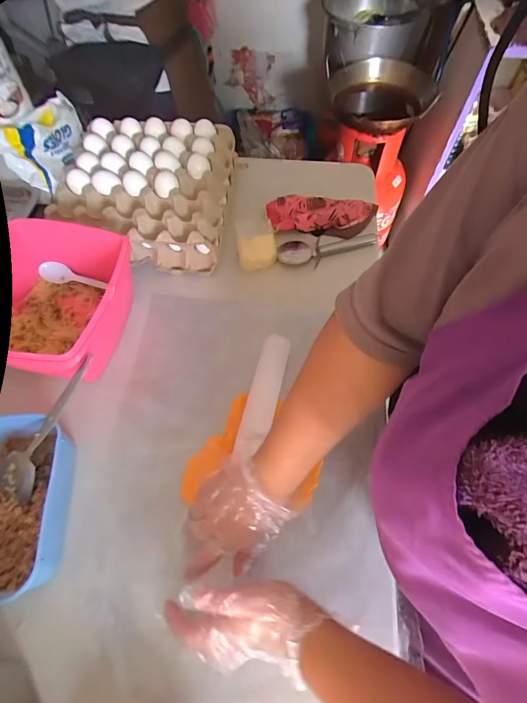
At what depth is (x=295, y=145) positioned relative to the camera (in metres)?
1.460

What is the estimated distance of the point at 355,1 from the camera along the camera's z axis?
1.201 metres

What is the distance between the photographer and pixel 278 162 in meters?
0.757

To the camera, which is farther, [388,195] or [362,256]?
[388,195]

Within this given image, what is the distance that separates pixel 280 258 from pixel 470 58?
786 mm

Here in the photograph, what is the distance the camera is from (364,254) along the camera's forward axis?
2.063ft

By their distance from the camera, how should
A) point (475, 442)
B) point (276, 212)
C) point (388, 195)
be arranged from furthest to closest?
point (388, 195), point (276, 212), point (475, 442)

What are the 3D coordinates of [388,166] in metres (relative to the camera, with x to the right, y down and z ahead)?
(0.407, -0.602, 1.190)

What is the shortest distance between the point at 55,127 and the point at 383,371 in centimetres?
70.0

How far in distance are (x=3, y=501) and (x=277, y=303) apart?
17.35 inches

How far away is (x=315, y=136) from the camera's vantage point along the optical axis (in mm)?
1239

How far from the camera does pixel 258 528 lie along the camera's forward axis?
37.9cm

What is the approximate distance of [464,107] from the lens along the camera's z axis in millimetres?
999

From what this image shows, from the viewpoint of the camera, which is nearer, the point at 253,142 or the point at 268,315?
the point at 268,315

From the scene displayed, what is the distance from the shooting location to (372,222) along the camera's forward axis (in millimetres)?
655

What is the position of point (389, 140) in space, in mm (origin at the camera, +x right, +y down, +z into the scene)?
(378, -631, 1091)

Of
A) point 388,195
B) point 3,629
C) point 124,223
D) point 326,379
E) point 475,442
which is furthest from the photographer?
point 388,195

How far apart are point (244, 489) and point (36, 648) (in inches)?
10.91

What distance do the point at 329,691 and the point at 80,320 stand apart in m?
0.538

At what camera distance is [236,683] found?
38.1 cm

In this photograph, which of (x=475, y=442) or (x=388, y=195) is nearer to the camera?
(x=475, y=442)

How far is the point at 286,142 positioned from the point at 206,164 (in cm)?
98.1

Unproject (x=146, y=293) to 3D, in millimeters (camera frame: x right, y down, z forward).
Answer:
(-198, -98, 616)
